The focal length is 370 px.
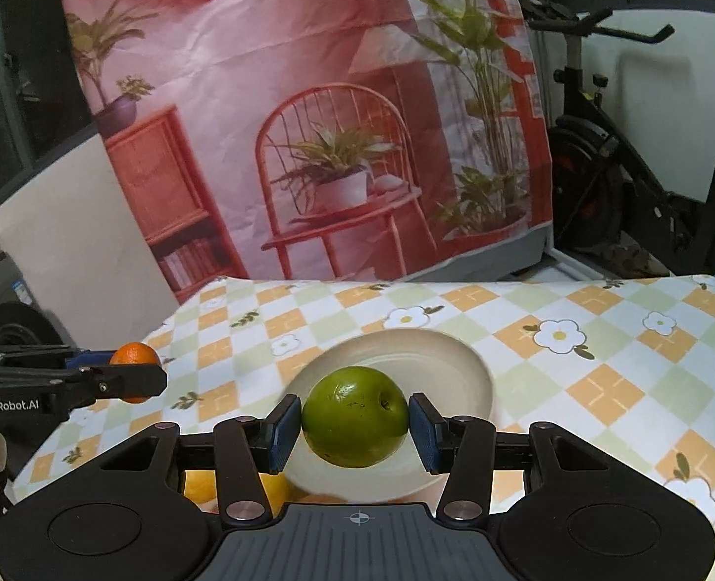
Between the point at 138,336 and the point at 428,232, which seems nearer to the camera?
the point at 428,232

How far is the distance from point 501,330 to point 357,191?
68.0 centimetres

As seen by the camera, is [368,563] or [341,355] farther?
[341,355]

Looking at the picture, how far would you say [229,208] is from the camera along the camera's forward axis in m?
0.880

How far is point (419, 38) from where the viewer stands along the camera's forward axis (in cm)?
82.4

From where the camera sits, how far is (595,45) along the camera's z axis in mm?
940

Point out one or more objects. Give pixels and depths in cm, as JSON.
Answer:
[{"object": "green apple", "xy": [356, 415], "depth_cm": 12.9}]

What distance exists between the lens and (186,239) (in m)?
0.870

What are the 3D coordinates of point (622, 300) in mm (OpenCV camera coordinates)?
(309, 6, 351)

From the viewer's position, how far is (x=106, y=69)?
2.049ft

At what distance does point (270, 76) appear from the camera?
0.774 m

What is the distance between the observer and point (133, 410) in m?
0.424

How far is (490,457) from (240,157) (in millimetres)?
903

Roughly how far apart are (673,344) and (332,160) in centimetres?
84.0

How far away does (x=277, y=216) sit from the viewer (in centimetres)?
93.1

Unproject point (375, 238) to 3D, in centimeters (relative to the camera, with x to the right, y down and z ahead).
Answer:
(4.9, -14.5, 103.4)

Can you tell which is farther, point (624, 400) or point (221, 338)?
point (221, 338)

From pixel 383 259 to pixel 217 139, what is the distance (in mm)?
564
